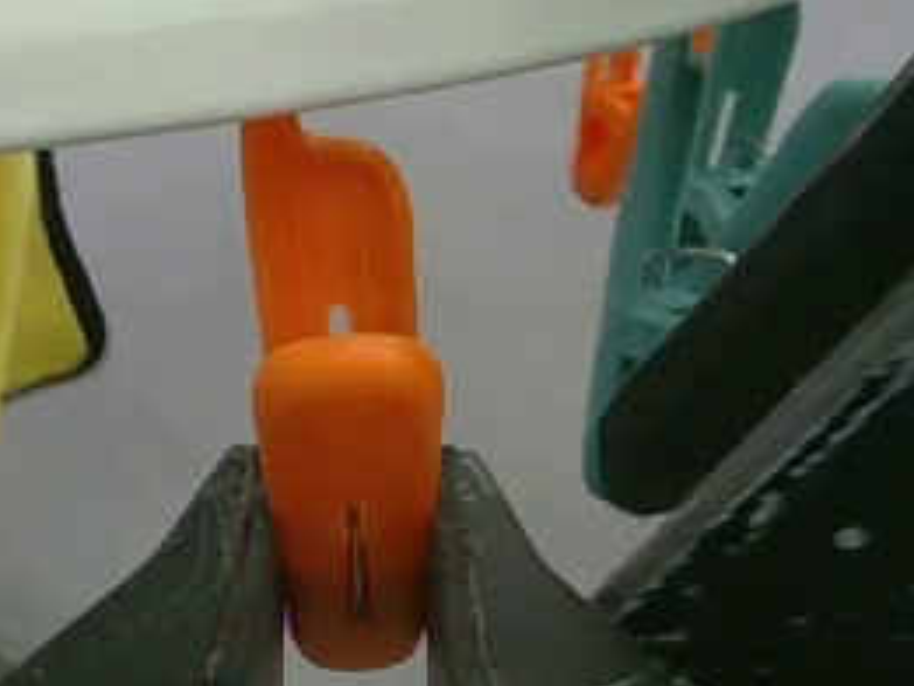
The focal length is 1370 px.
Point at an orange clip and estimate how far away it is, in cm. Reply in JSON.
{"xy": [348, 393], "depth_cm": 12.2}
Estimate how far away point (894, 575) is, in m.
0.095
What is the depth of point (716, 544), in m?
0.099
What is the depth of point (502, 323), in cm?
61.2
